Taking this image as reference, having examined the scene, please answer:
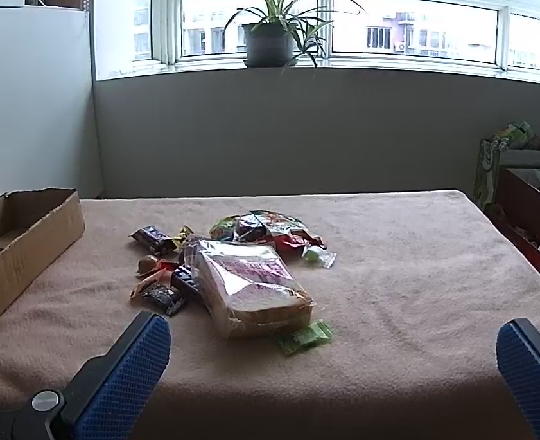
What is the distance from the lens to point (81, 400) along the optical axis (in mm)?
74

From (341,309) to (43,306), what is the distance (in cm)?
31.6

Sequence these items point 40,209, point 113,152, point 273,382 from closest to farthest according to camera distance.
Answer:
1. point 273,382
2. point 40,209
3. point 113,152

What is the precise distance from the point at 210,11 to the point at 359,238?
1.502 metres

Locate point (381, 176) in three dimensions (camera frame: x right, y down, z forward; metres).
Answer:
(0.307, -0.120, 1.059)

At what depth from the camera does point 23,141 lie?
698 millimetres

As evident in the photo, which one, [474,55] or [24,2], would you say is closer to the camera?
[24,2]

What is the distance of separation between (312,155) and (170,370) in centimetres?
82.1

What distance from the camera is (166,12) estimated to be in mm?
1533

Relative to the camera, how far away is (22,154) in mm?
695

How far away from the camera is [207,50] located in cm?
166.8

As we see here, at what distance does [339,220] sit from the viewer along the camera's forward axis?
1.801 feet

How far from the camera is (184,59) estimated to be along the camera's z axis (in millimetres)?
1661

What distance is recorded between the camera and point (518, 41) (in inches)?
59.60

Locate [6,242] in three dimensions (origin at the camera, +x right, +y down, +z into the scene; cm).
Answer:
(-40.8, 3.8, 51.0)

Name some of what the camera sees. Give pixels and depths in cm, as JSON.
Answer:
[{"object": "bench", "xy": [392, 312], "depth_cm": 35.5}]

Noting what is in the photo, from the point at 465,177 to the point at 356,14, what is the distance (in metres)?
0.960

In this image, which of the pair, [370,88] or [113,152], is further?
[113,152]
